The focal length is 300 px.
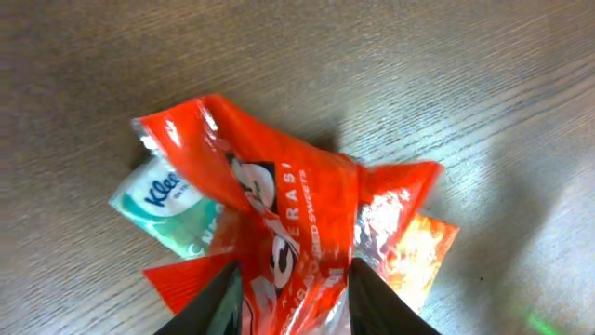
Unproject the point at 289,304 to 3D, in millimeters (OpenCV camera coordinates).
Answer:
(-3, 43, 95)

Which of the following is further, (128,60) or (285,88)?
(285,88)

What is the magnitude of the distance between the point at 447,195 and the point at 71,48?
0.763 ft

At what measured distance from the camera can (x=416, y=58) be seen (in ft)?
0.590

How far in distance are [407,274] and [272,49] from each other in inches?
5.66

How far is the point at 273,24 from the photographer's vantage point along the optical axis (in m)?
0.150

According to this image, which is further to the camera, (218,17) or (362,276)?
(218,17)

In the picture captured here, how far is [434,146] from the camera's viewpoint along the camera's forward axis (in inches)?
7.89

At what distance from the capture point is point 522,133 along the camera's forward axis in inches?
8.82

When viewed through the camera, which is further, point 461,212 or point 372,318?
point 461,212

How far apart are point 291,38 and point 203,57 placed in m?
0.045

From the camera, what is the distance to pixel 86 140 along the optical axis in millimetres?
137

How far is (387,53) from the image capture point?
0.173 meters

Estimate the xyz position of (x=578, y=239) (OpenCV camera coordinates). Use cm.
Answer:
(26.6, 6.8, 28.3)

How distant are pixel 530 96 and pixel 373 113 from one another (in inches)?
5.15

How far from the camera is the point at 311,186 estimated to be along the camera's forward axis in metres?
0.105

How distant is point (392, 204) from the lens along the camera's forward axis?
151mm
